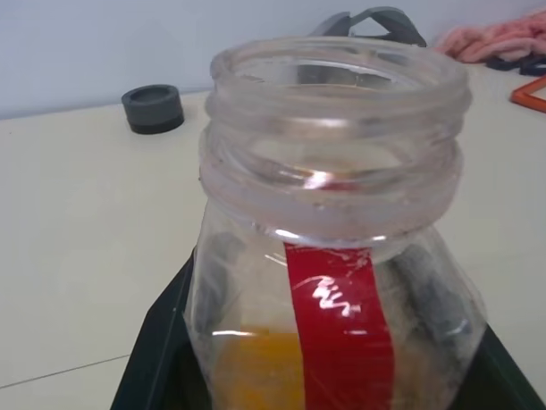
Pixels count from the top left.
Q1. depth from camera for point (4,384)
Answer in inches. A rough figure will do. Leave out the unit.
A1. 7

Q2. Which is at a greater distance from the camera, point (440,29) or point (150,332)?
A2. point (440,29)

Q3. Relative to the camera, is point (179,113) nearer than point (510,359)? (Y/N)
A3. N

Q4. What distance is there between point (447,37) and point (150,332) in inches? A rough figure will do. Leave out the unit.
A4. 25

Q5. What's the straight distance from point (179,113) over to point (77,374) in inches? A rough figure will do. Leave out the unit.
A5. 12

Q6. Let me know the depth of point (447,37). Answer in inches. A rough figure will do. Leave out the unit.
A6. 22

Q7. Tell me how far into the scene point (77,374) sits, measured from the camera. Answer in inches. A rough figure will do. Leave out the unit.
A7. 7

